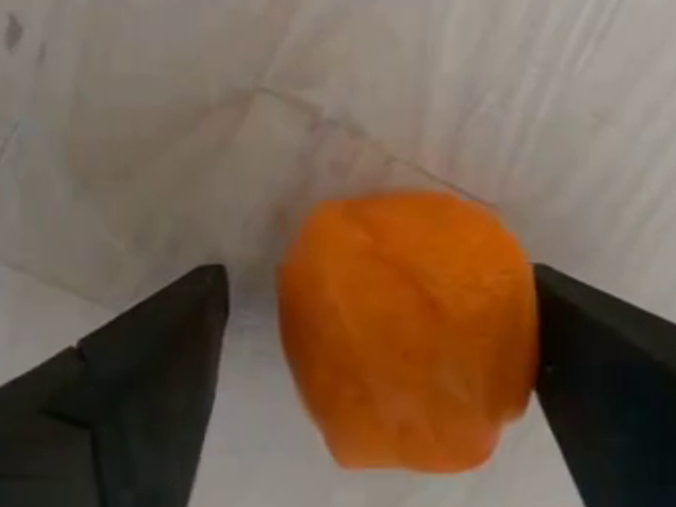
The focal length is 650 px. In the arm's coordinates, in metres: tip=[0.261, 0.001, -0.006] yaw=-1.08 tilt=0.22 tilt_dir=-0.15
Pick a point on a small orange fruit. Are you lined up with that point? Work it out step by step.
Small orange fruit: pixel (406, 325)
Where the gripper would land: (365, 291)
Offset right in the image: about 0.000 m
Offset up in the image: about 0.004 m
Image right, in the arm's axes = (cos(yaw), sin(yaw)) = (cos(-1.08), sin(-1.08)) = (0.471, -0.882)
Image up, in the arm's axes = (-sin(yaw), cos(yaw)) = (0.882, 0.471)
Move = offset right * image right + offset up * image up = 0.000 * (0.471, -0.882) + 0.004 * (0.882, 0.471) = (0.004, 0.002) m
Goal = tip + move = (0.261, 0.001) + (0.004, 0.002) = (0.265, 0.003) m
Length of the move = sqrt(0.004^2 + 0.002^2) = 0.004 m
Lined up (within 0.02 m)? 0.004 < 0.02, so yes
